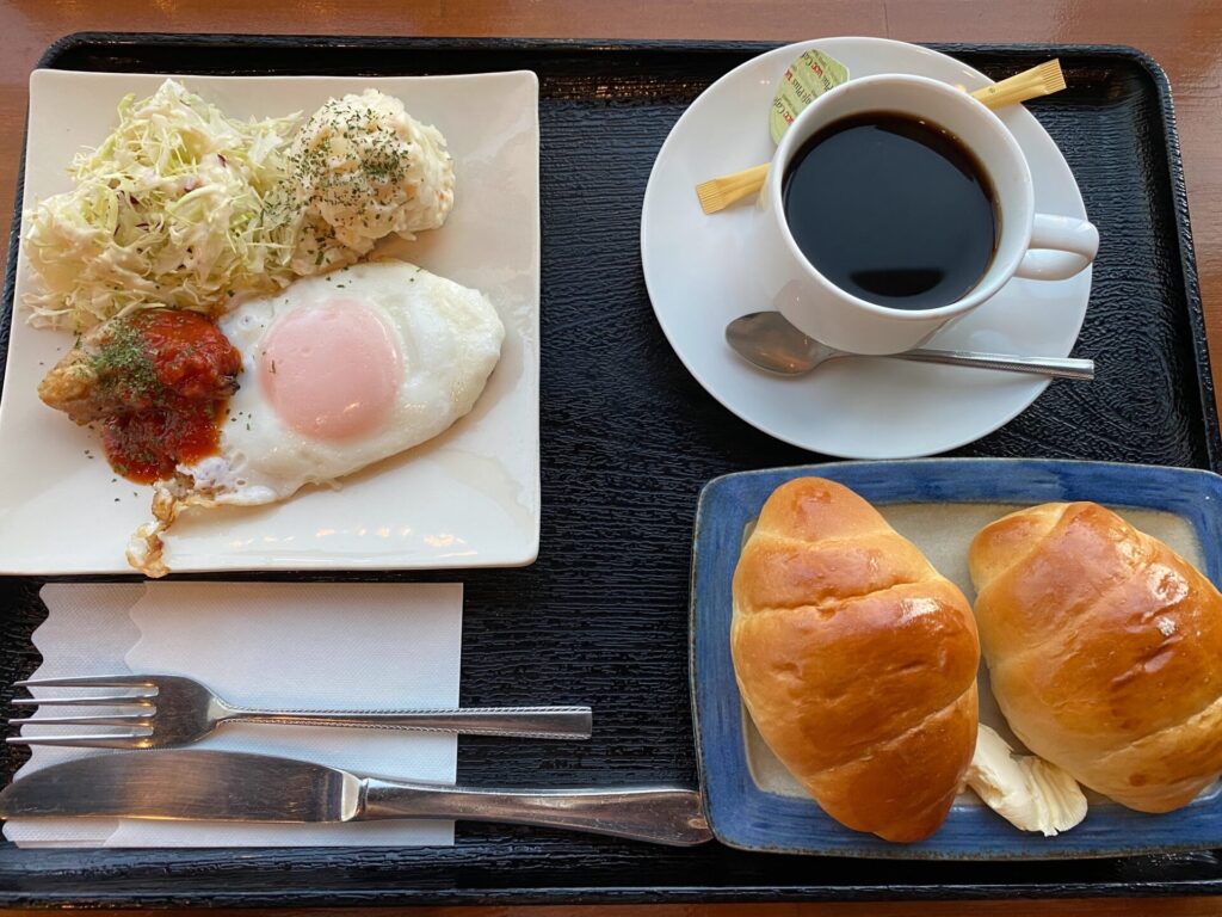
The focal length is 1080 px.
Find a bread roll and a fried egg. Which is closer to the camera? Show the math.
Bread roll: pixel (856, 659), depth ≈ 31.3 cm
Fried egg: pixel (337, 386), depth ≈ 37.0 cm
Compare the depths: 31.3 < 37.0
Answer: bread roll
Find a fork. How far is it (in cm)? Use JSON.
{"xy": [205, 714], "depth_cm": 35.1}
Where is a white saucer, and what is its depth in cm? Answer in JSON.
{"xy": [838, 387], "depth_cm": 36.6}
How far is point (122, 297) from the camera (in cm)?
37.4
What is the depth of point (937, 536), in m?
0.360
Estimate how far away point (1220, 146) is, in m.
0.427
